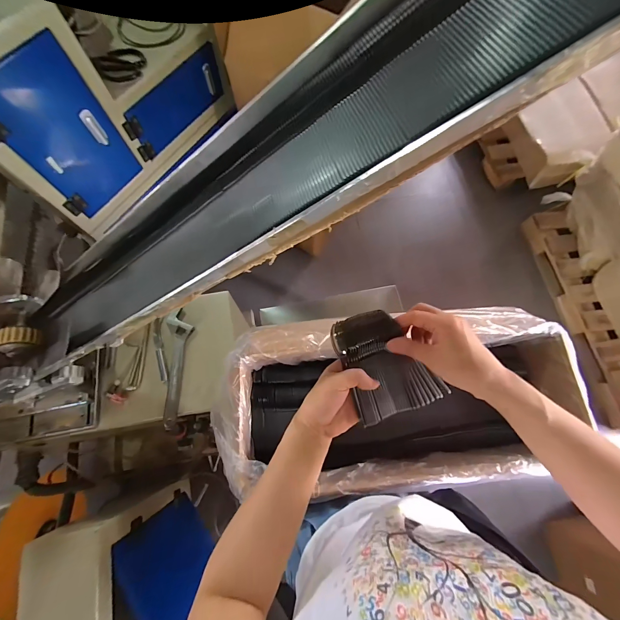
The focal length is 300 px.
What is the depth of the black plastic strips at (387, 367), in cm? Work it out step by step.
Edges: (368, 311), (407, 411)
Actual size across the line of sight ≈ 13.5 cm
Apparent size = √((407 − 368)² + (411 − 311)²) = 107 px
Depth = focal length × actual size / apparent size = 300 × 13.5 / 107 = 37.9 cm
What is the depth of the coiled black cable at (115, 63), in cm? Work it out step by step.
Edges: (91, 60), (147, 60)
Actual size across the line of sight ≈ 14.5 cm
Apparent size = 147 − 91 = 56 px
Depth = focal length × actual size / apparent size = 300 × 14.5 / 56 = 77.7 cm
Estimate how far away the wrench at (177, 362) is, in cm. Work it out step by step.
Edges: (177, 311), (175, 430)
Actual size across the line of sight ≈ 29.6 cm
Apparent size = √((177 − 175)² + (430 − 311)²) = 119 px
Depth = focal length × actual size / apparent size = 300 × 29.6 / 119 = 74.6 cm
